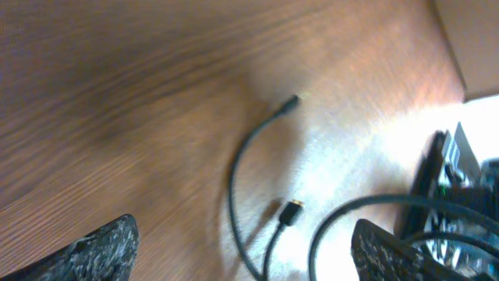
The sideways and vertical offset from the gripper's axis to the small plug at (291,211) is 40 mm to the right and 92 mm down.
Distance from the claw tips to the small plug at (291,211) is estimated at 151 mm.
